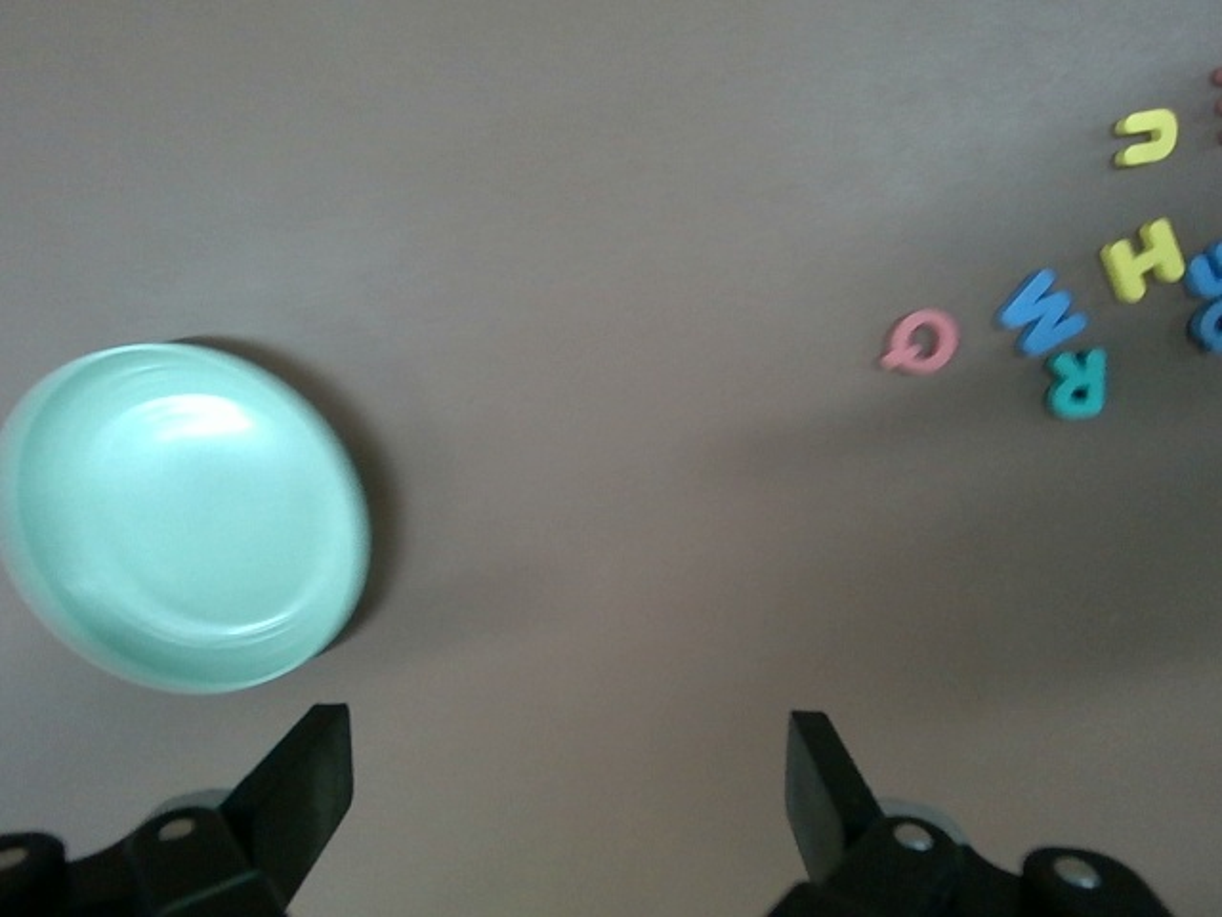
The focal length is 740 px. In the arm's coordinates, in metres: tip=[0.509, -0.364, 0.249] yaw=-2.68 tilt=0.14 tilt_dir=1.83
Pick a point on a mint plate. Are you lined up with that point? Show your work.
Mint plate: at (182, 516)
Going straight down, the gripper lands at: (611, 476)
Offset right in the image: about -0.247 m
Offset up in the image: about -0.019 m
Image right, in the arm's axes = (cos(yaw), sin(yaw)) = (cos(-2.68), sin(-2.68)) = (-0.895, -0.445)
Image up, in the arm's axes = (-sin(yaw), cos(yaw)) = (0.445, -0.895)
Move = offset right * image right + offset up * image up = -0.247 * (-0.895, -0.445) + (-0.019) * (0.445, -0.895) = (0.213, 0.127) m
Goal = tip + move = (0.509, -0.364) + (0.213, 0.127) = (0.722, -0.237) m
Distance to move = sqrt(0.213^2 + 0.127^2) = 0.248 m
Lined up (within 0.02 m)? 0.248 >= 0.02, so no
